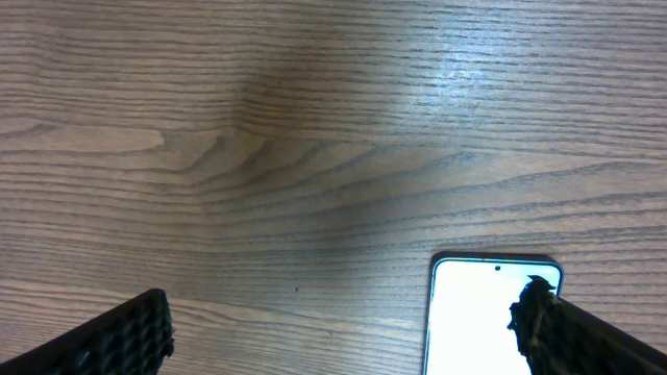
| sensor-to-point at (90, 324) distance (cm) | 7.2 |
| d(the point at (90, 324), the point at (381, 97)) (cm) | 16.3 |
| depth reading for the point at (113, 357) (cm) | 7.3 |
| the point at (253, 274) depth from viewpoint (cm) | 23.5 |
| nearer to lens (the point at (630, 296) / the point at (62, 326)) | point at (630, 296) |
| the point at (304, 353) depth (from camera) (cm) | 25.0 |
